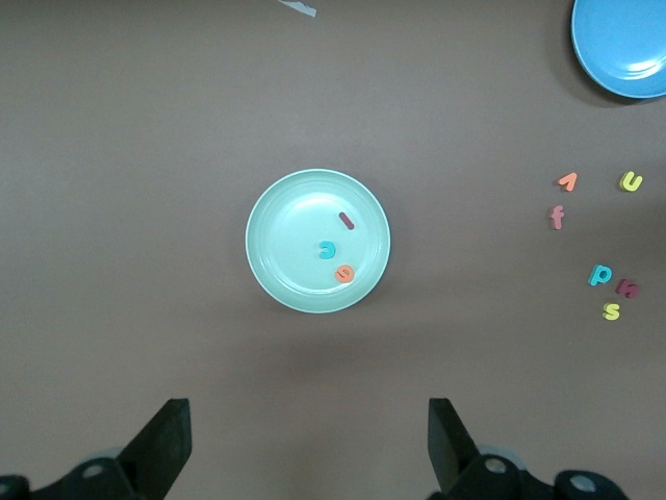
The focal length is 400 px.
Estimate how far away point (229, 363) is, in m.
0.598
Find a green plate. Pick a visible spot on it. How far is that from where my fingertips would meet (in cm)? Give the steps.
Where the fingertips would meet: at (311, 407), depth ≈ 16.4 cm
Green plate: at (317, 234), depth ≈ 56.7 cm
Forward = object depth - fingertip depth = 56.7 - 16.4 = 40.3 cm
Right of the fingertips ≈ -1.5 cm
Down from the fingertips ≈ -9.0 cm
Straight-line distance = √(forward² + right² + down²) = √(40.3² + (-1.5)² + (-9.0)²) = 41.3 cm
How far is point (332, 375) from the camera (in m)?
0.600
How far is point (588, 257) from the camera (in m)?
0.577
